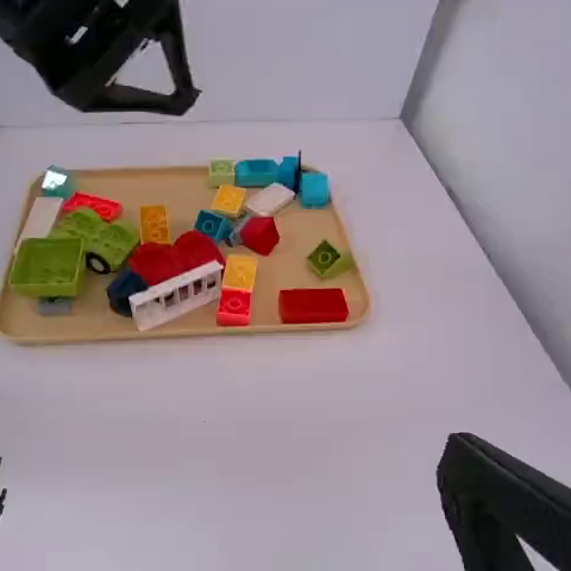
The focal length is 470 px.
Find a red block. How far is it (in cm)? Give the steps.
Pixel: (302, 306)
Edge pixels: (278, 306), (346, 306)
Size in pixels = 346 − 278 = 68 px
True size ≈ 6.8 cm
Distance = focal length × true size / size in pixels = 470 × 6.8 / 68 = 47.0 cm
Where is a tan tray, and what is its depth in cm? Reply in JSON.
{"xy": [177, 187], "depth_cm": 61.0}
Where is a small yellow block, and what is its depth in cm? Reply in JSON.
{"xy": [231, 196], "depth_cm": 56.7}
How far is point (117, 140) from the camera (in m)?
0.69
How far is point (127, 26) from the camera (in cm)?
19.4
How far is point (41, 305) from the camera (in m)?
0.46
